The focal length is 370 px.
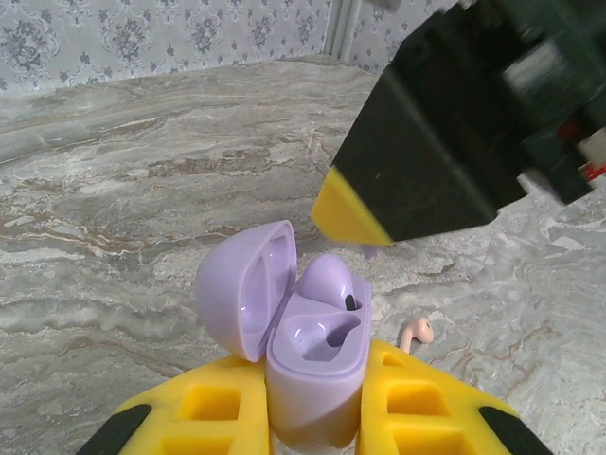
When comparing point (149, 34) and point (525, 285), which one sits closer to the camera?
point (525, 285)

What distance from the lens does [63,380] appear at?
17.9 centimetres

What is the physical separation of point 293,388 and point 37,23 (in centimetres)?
50.0

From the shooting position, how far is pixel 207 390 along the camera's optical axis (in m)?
0.068

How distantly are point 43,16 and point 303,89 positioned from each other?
0.315m

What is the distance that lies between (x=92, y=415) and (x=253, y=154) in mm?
266

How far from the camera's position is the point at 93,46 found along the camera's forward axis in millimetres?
445

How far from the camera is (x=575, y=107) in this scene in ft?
0.296

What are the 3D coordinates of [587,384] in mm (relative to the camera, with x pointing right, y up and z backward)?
(178, -99, -234)

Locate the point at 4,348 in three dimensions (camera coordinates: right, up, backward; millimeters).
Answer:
(-153, -60, -185)

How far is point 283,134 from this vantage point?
42.2 cm

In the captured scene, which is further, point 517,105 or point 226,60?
point 226,60

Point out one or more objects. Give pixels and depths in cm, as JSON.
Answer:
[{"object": "lilac charging case", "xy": [314, 365], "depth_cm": 6.8}, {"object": "pink earbud", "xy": [419, 331], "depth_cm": 23.1}]

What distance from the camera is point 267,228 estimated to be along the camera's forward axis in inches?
3.56

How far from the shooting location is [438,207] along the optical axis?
0.400 ft

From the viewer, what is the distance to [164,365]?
19.4 centimetres

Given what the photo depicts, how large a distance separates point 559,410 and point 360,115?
216mm

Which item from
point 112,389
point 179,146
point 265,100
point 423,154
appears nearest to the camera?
point 423,154
